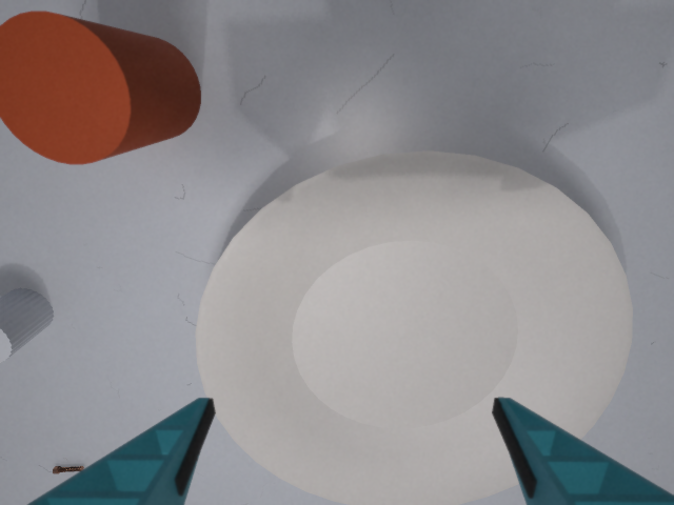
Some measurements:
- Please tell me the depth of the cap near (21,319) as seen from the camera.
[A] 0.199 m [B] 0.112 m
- [A] 0.199 m
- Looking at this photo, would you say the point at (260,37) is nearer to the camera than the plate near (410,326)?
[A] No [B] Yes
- [B] Yes
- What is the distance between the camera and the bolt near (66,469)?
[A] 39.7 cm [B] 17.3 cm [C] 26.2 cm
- [C] 26.2 cm
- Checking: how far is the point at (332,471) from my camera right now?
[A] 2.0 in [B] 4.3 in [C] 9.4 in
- [C] 9.4 in
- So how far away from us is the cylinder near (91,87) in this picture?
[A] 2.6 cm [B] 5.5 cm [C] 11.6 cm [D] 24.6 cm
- [C] 11.6 cm
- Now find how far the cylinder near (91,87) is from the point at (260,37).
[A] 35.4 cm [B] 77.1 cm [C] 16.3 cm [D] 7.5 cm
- [D] 7.5 cm
